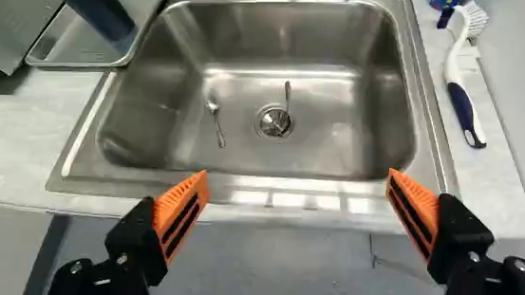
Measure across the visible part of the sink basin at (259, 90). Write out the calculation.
Physical size ≈ 61.0 cm
Endpoints: (97, 89), (432, 92)
Size in pixels = √((432 - 97)² + (92 - 89)²) = 335 px
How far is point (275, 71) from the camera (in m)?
0.661
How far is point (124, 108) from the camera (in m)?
0.436
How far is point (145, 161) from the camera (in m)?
0.434
